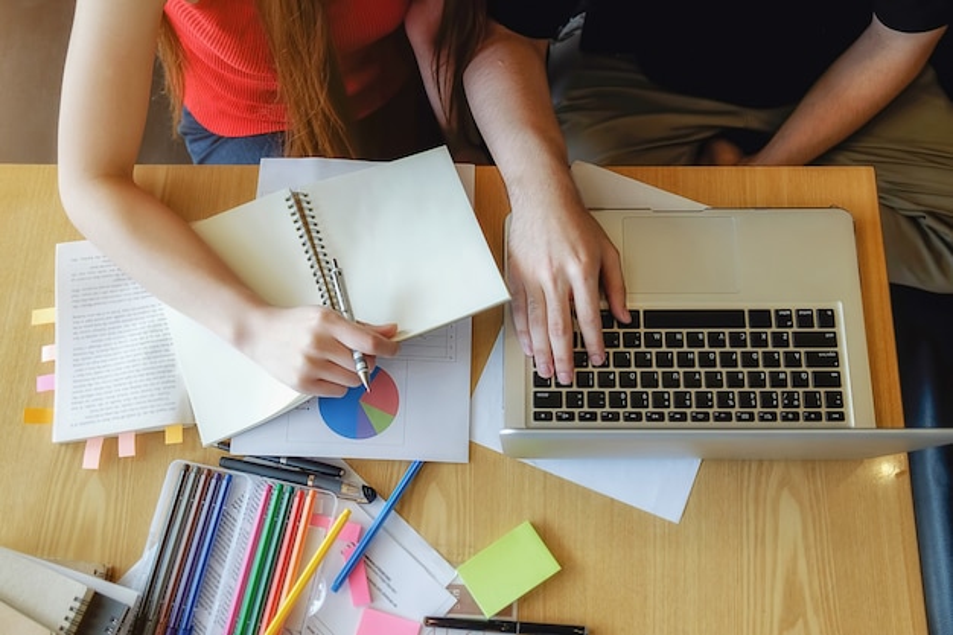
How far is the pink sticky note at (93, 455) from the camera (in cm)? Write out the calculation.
Edge pixels: (95, 437), (89, 469)
Real size ~ 3.1 cm
Apparent size = sqrt((95 - 89)**2 + (469 - 437)**2) = 33 px
Focal length ~ 790 px
Depth = focal length * real size / apparent size = 790 * 3.1 / 33 = 74.2 cm
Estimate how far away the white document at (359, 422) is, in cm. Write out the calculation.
Edge pixels: (231, 440), (468, 448)
Real size ~ 22.1 cm
Apparent size = sqrt((468 - 231)**2 + (448 - 440)**2) = 237 px
Depth = focal length * real size / apparent size = 790 * 22.1 / 237 = 73.7 cm
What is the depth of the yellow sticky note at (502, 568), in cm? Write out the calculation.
Edge pixels: (469, 595), (545, 543)
Real size ~ 8.0 cm
Apparent size = sqrt((545 - 469)**2 + (595 - 543)**2) = 92 px
Depth = focal length * real size / apparent size = 790 * 8.0 / 92 = 68.7 cm
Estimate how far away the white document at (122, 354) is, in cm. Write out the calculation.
Edge pixels: (86, 241), (86, 440)
Real size ~ 19.4 cm
Apparent size = 440 - 241 = 199 px
Depth = focal length * real size / apparent size = 790 * 19.4 / 199 = 77.0 cm
